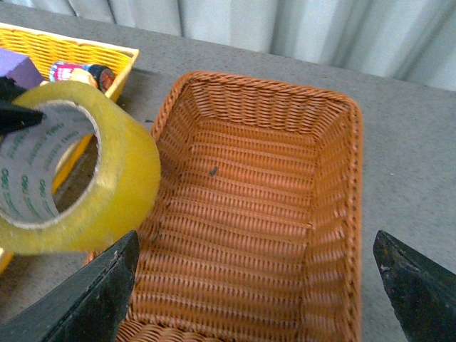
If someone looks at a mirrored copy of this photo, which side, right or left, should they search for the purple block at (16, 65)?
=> Right.
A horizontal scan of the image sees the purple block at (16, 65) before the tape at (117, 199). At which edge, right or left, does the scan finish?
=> Right.
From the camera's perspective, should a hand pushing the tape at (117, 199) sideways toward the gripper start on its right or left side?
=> Left.
